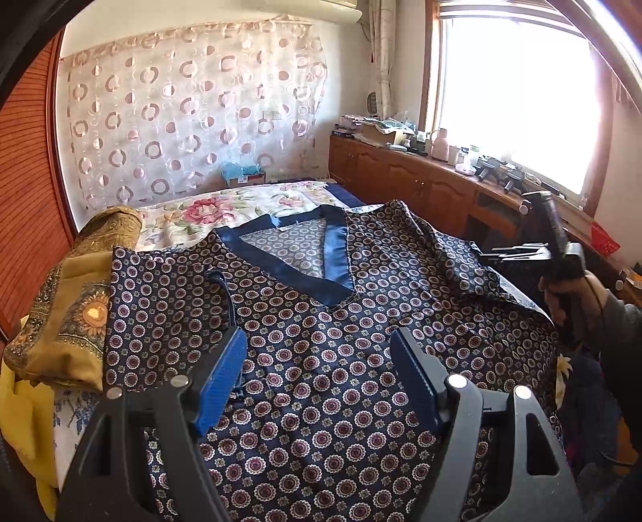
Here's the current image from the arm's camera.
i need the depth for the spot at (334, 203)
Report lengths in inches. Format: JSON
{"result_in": 49.1}
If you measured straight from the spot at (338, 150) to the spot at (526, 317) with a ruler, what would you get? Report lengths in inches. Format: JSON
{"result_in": 83.8}
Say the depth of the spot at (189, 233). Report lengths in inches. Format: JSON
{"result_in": 35.7}
